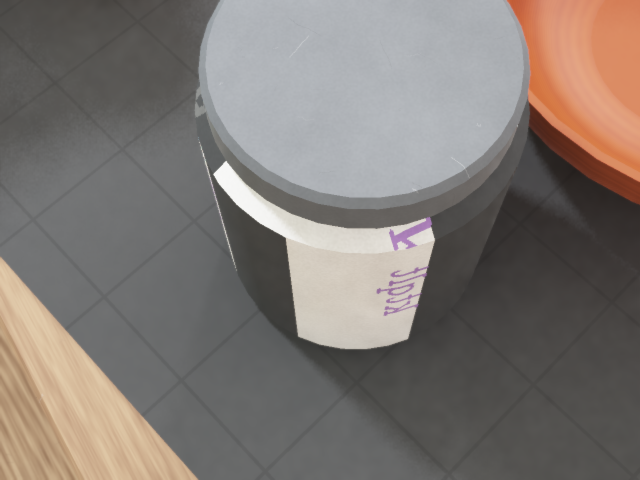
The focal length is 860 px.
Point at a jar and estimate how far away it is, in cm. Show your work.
Position in the image: (360, 154)
Endpoints: (209, 174), (513, 174)
Size in pixels = 513 - 209 = 304 px
Real size ≈ 7.8 cm
Distance from the camera = focal length * real size / size in pixels = 860 * 7.8 / 304 = 22.1 cm
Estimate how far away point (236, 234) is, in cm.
24.7
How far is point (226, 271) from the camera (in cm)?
31.0
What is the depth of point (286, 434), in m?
0.29
